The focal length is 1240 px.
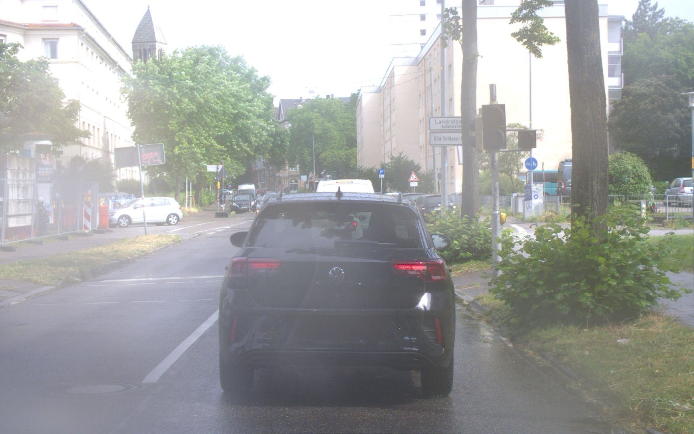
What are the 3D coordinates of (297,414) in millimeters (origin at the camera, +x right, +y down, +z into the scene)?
(-330, 1394, 8615)

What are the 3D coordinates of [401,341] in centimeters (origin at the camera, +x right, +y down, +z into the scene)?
(39, 89, 859)

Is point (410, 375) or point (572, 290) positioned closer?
point (410, 375)

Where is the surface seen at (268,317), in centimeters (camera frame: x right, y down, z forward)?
(-53, 72, 863)

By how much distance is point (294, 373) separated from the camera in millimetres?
8601

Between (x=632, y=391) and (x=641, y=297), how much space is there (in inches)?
149

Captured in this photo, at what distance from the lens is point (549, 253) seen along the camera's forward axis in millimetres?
13577

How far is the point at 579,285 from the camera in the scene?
13.0m

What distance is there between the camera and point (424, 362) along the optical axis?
8625mm

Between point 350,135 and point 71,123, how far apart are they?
3765 centimetres

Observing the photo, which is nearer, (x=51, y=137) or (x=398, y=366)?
(x=398, y=366)

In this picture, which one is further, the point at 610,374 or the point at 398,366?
the point at 610,374

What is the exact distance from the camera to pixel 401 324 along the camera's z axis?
28.3 feet

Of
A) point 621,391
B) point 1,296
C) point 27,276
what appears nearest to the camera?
point 621,391

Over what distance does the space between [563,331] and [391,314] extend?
14.7 feet

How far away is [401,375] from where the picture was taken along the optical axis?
28.1ft

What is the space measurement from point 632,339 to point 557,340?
2.45 feet

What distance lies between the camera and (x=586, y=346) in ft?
38.6

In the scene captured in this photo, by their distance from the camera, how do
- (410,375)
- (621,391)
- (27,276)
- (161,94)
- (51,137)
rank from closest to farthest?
(410,375), (621,391), (27,276), (51,137), (161,94)

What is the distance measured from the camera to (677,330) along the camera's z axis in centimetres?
1230

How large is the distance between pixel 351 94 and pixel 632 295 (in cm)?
1848

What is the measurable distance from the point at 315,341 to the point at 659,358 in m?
3.50

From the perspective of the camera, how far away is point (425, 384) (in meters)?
8.64
